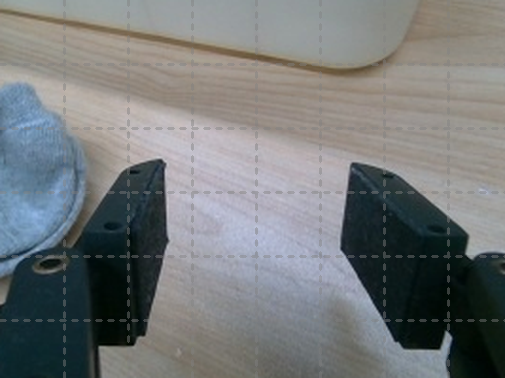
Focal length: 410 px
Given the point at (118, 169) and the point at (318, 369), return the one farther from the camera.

Looking at the point at (118, 169) and the point at (318, 369), the one further back is the point at (118, 169).

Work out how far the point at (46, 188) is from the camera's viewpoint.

In camera coordinates, the point at (46, 188) has a depth of 14.6 centimeters.

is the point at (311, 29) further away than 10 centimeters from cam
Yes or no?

yes

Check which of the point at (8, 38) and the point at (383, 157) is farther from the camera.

Checking the point at (8, 38) against the point at (383, 157), the farther from the camera turns out to be the point at (8, 38).

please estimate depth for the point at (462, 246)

Measured from the camera, the point at (462, 246) is 7.3 centimeters away.

